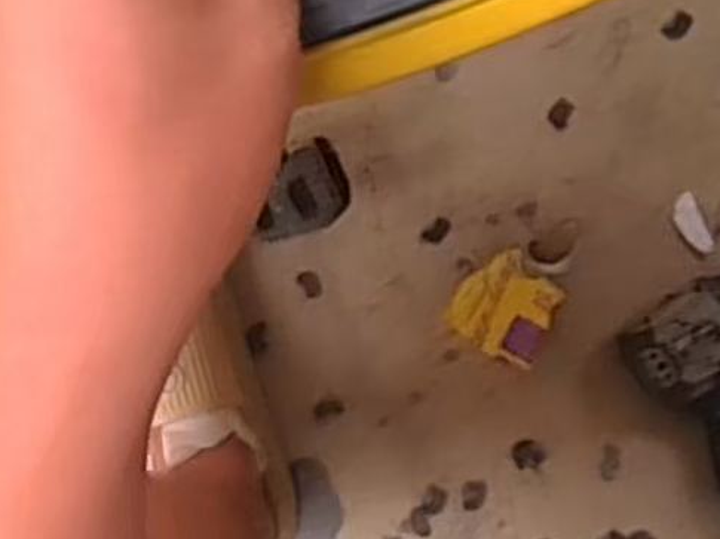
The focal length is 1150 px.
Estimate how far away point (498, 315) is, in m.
0.834
